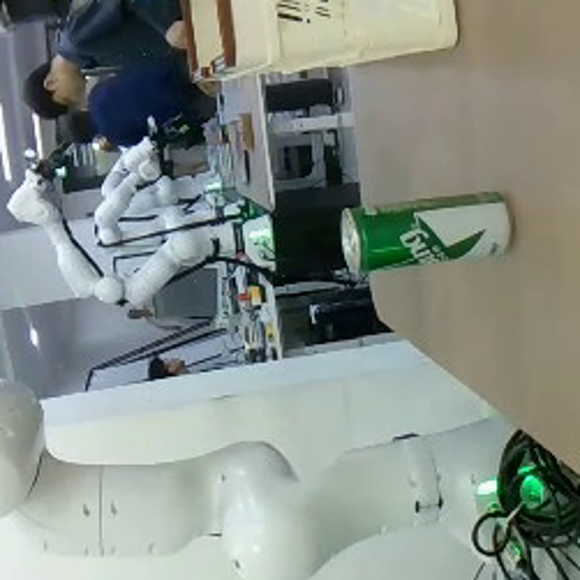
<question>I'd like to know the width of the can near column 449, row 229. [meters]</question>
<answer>The span of the can near column 449, row 229 from edge to edge is 0.048 meters.</answer>
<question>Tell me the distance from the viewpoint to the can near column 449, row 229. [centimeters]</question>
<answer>Seen from the camera, the can near column 449, row 229 lies at a depth of 64.2 centimeters.</answer>
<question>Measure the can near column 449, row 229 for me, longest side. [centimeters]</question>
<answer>In the real world, the longest dimension of the can near column 449, row 229 is about 13.7 centimeters.</answer>
